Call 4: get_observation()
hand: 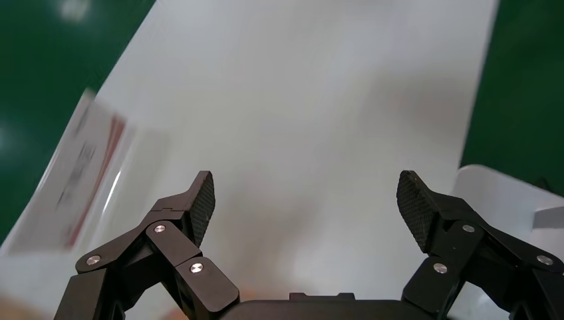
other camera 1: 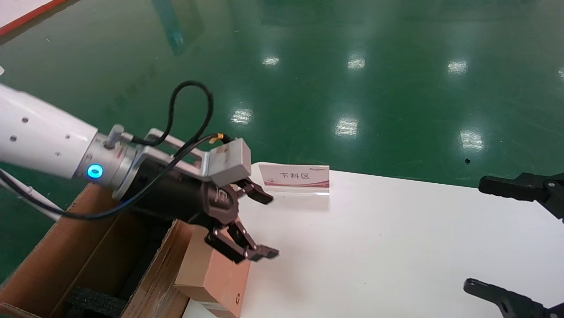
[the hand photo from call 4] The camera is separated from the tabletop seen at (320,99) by 45.2 centimeters.
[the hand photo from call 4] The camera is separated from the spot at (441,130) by 46.8 centimeters.
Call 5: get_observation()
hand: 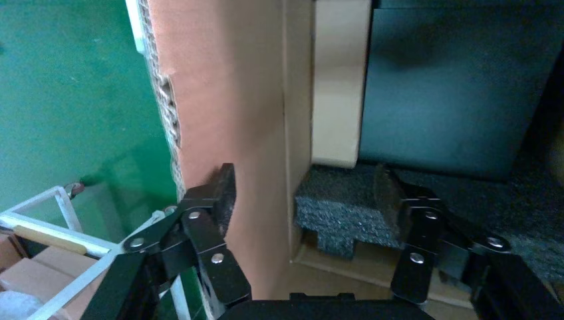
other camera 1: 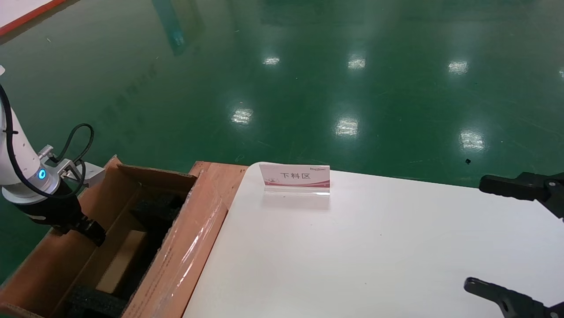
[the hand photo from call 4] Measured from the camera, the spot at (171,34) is 44.1 centimeters away.
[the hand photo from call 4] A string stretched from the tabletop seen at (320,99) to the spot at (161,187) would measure 26.6 centimeters.
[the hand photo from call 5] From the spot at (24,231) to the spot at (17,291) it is 23.8 centimeters.
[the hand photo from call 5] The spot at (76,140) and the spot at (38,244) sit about 42.4 centimeters from each other.
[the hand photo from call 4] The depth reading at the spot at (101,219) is 37.3 centimeters.
